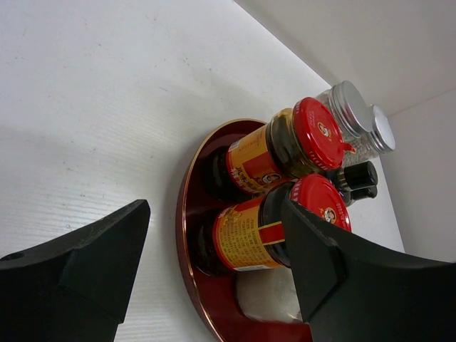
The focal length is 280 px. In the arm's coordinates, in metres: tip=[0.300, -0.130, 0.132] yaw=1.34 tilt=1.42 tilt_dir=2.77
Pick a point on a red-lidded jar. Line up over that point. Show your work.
Red-lidded jar: at (239, 239)
Spot straight below the gripper: (119, 245)
Offset right in the picture ≈ 0.062 m
Offset up in the picture ≈ 0.000 m
Picture right, in the arm's axes = (cos(yaw), sin(yaw)) = (cos(1.34), sin(1.34)) = (0.229, 0.973)
Picture up, in the arm's axes = (-sin(yaw), cos(yaw)) = (-0.973, 0.229)
Move = offset right * picture right + offset up * picture up = 0.062 * (0.229, 0.973) + 0.000 * (-0.973, 0.229) = (0.014, 0.060) m
Goal = tip + move = (0.300, -0.130) + (0.014, 0.060) = (0.314, -0.070) m
Length of the move = sqrt(0.014^2 + 0.060^2) = 0.062 m
Lined up already (within 0.02 m)? 0.062 >= 0.02, so no
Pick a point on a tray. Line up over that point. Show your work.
Tray: at (212, 295)
Spot straight below the gripper: (119, 245)
Offset right in the picture ≈ 0.098 m
Offset up in the picture ≈ -0.033 m
Picture right, in the arm's axes = (cos(yaw), sin(yaw)) = (cos(1.34), sin(1.34)) = (0.229, 0.973)
Picture up, in the arm's axes = (-sin(yaw), cos(yaw)) = (-0.973, 0.229)
Move = offset right * picture right + offset up * picture up = 0.098 * (0.229, 0.973) + (-0.033) * (-0.973, 0.229) = (0.055, 0.088) m
Goal = tip + move = (0.300, -0.130) + (0.055, 0.088) = (0.355, -0.042) m
Length of the move = sqrt(0.055^2 + 0.088^2) = 0.104 m
Lined up already (within 0.02 m)? 0.104 >= 0.02, so no
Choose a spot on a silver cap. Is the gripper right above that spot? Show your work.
Silver cap: at (380, 137)
Spot straight below the gripper: (119, 245)
Offset right in the picture ≈ 0.203 m
Offset up in the picture ≈ 0.120 m
Picture right, in the arm's axes = (cos(yaw), sin(yaw)) = (cos(1.34), sin(1.34)) = (0.229, 0.973)
Picture up, in the arm's axes = (-sin(yaw), cos(yaw)) = (-0.973, 0.229)
Move = offset right * picture right + offset up * picture up = 0.203 * (0.229, 0.973) + 0.120 * (-0.973, 0.229) = (-0.070, 0.225) m
Goal = tip + move = (0.300, -0.130) + (-0.070, 0.225) = (0.230, 0.095) m
Length of the move = sqrt((-0.070)^2 + 0.225^2) = 0.236 m
Lined up (within 0.02 m)? 0.236 >= 0.02, so no
